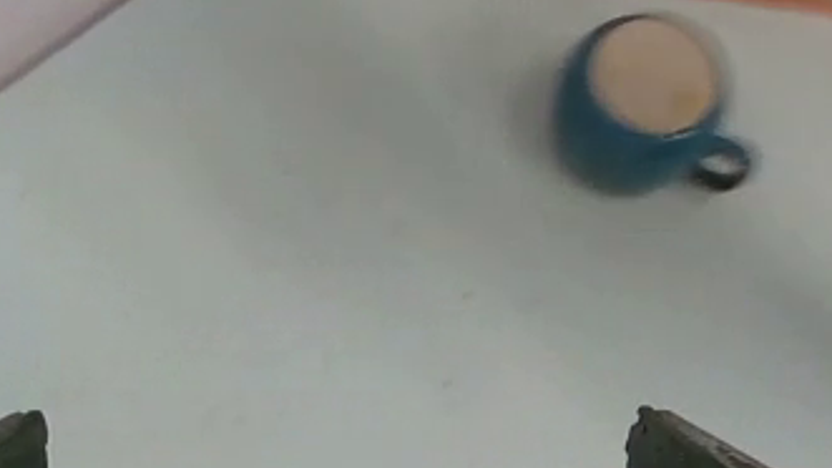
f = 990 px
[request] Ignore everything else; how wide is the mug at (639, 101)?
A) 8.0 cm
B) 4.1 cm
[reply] A
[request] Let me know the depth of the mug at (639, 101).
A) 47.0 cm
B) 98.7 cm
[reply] A
